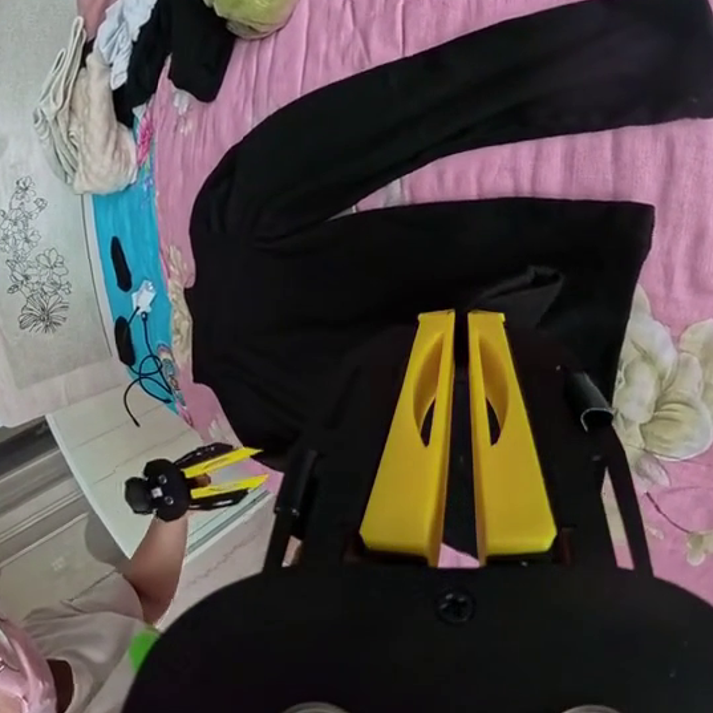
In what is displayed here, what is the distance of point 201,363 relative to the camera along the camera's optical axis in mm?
614

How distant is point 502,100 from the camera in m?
0.194

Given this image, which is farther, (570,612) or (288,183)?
(288,183)

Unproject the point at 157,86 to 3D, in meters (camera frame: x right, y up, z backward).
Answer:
(-0.389, 0.447, -0.519)

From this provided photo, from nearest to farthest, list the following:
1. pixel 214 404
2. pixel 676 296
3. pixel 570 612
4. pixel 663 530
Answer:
1. pixel 570 612
2. pixel 676 296
3. pixel 663 530
4. pixel 214 404

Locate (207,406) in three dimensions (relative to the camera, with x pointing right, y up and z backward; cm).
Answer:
(-29.5, -10.1, -72.3)

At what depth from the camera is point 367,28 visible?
0.246 metres

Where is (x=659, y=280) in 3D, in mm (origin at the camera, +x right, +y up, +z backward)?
(194, 46, -182)

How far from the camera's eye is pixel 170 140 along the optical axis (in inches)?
20.60

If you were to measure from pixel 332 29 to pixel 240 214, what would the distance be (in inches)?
8.58

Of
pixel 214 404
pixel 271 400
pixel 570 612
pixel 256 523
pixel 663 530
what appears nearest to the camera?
pixel 570 612

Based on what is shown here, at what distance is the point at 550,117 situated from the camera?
0.182 meters

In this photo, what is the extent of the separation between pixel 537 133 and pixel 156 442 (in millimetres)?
1571

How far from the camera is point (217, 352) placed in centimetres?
56.5

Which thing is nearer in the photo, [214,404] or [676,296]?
[676,296]

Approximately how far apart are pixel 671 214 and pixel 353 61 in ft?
0.948

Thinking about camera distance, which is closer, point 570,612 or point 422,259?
point 570,612

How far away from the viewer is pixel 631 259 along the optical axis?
7.27 inches

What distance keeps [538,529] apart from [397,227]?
274 millimetres

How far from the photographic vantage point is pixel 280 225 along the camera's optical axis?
0.373 meters

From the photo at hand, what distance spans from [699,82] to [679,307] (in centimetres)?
14.8

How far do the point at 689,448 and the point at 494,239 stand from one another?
226 mm

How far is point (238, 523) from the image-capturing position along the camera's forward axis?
5.701 ft
